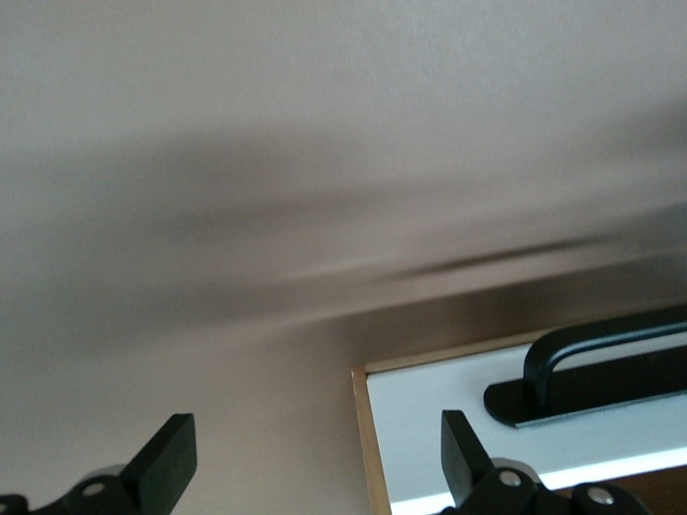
Out of point column 534, row 406 and point column 292, row 225, which is closer in? point column 534, row 406
Compute the depth of point column 611, row 280 in camera coordinates. In mm, please. 357
Which is closer to where the photo was taken from, point column 317, row 460 or point column 527, row 68? point column 527, row 68
What's the length of the vector from point column 611, row 280 to point column 494, row 30? In mm, please. 230
